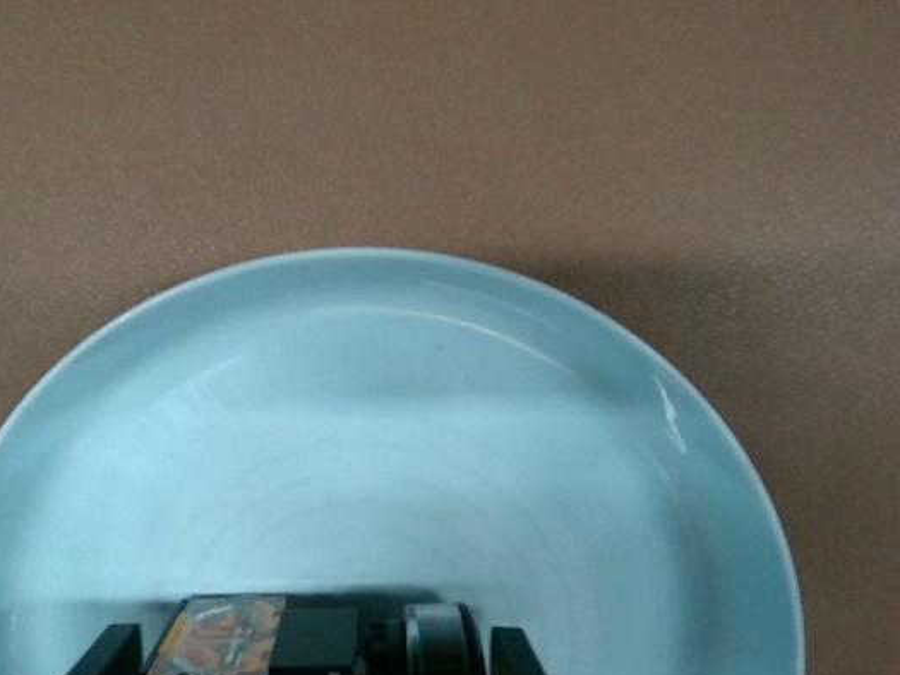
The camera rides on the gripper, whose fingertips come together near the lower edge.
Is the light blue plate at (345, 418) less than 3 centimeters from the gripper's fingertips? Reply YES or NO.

NO

